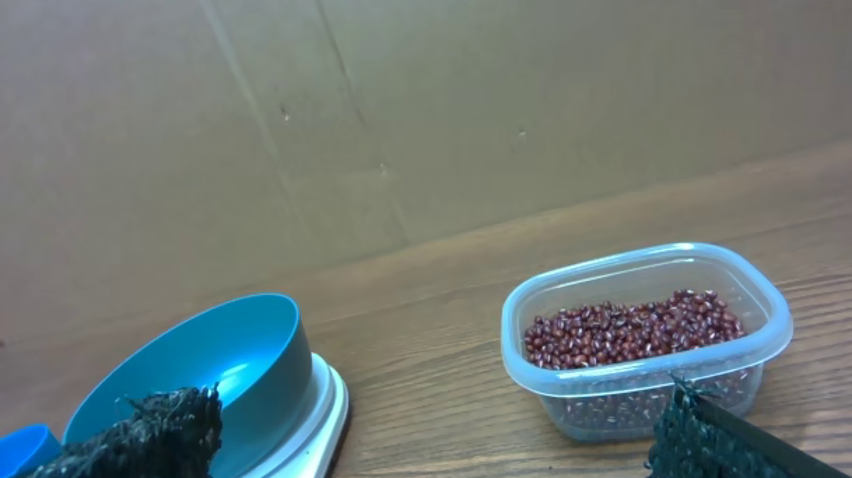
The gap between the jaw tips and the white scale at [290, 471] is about 27.4 centimetres.
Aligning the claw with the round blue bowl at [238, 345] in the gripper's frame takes 18.6 centimetres left and 17.9 centimetres down.
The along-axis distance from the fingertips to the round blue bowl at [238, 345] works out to 25.8 centimetres.
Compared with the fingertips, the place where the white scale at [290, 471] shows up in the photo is lower.
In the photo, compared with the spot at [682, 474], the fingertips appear higher.
